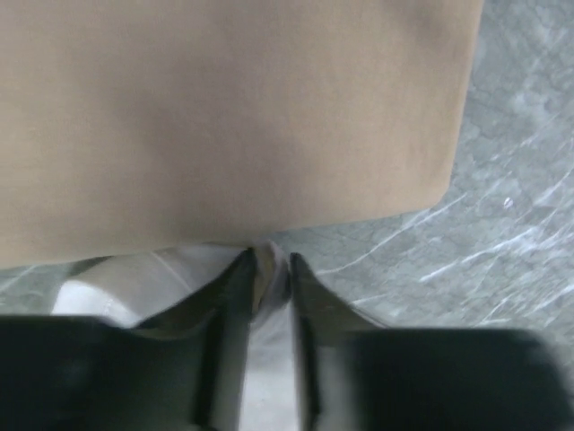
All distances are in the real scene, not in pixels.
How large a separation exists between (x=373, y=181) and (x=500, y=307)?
18.5 centimetres

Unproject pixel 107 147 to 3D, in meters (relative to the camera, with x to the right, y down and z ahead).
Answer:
(-0.052, -0.020, 0.102)

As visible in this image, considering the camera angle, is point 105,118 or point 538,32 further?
point 538,32

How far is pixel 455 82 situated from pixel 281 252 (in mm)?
99

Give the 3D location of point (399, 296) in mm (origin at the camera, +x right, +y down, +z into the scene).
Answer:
(69, 48, 212)

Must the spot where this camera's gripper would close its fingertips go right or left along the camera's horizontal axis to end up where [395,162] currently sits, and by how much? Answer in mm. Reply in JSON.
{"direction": "right", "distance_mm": 48}

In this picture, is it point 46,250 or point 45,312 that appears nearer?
point 46,250

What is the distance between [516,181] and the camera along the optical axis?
194 millimetres

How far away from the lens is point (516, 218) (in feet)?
0.69

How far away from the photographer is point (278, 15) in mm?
102

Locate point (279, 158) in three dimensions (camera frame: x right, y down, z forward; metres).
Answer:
(-0.002, -0.020, 0.119)

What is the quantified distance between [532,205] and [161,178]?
21.0 cm

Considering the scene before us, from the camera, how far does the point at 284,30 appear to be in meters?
0.10

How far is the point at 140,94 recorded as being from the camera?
0.326 ft

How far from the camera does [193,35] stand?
98 millimetres

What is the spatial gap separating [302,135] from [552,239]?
20.8cm

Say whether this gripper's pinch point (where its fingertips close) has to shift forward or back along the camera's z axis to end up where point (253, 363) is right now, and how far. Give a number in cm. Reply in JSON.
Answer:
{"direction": "forward", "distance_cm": 2.3}

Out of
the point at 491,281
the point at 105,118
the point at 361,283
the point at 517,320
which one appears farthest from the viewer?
the point at 517,320

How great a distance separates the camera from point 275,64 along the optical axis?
0.11 metres

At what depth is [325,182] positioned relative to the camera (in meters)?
0.13

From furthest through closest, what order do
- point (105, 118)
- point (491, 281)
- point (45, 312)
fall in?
point (491, 281) > point (45, 312) > point (105, 118)

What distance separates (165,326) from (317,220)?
0.258 ft

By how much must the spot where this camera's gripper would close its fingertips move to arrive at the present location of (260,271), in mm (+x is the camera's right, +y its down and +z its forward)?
(-5, 5, 2)

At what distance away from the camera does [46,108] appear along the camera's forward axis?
0.09 metres

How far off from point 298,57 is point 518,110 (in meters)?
0.13

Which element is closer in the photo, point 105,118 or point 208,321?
point 208,321

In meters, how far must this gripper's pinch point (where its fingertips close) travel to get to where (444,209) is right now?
0.10
